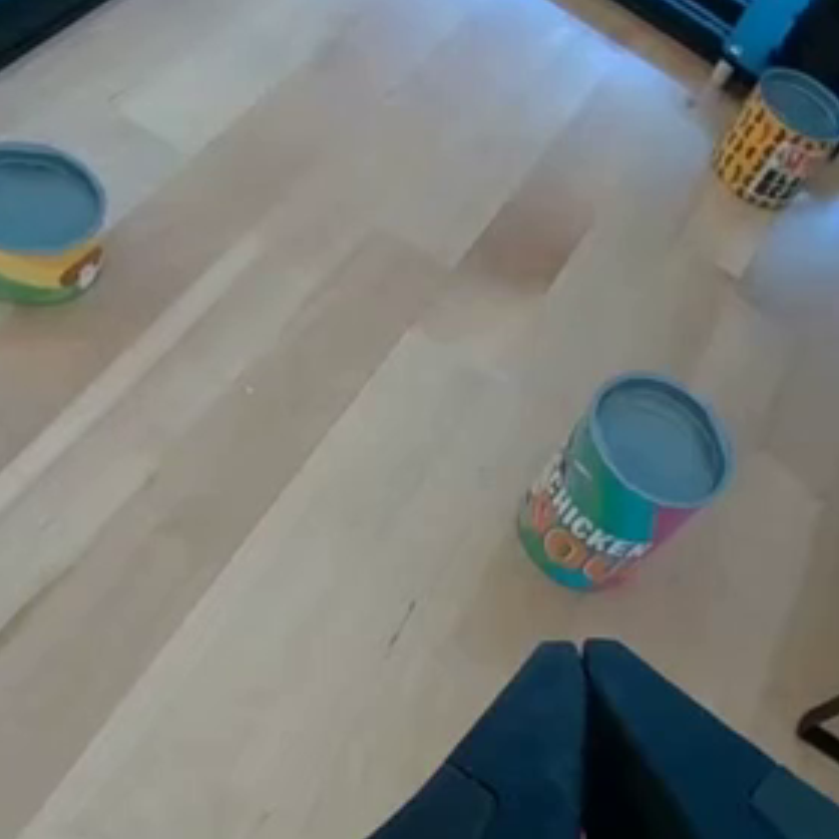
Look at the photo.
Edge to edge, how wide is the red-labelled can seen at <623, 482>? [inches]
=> It measures about 2.3 in.
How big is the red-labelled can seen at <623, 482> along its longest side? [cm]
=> I'd guess 10.1 cm.
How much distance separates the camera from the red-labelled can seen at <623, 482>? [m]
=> It's roughly 0.385 m from the lens.
